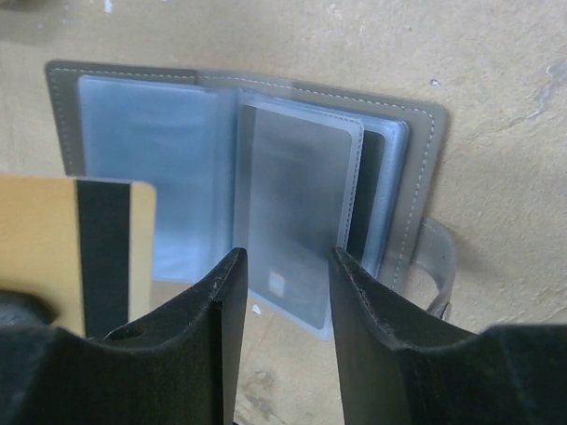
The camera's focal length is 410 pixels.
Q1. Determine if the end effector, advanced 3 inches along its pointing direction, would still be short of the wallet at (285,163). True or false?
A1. false

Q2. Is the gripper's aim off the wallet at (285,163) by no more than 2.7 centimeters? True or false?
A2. true

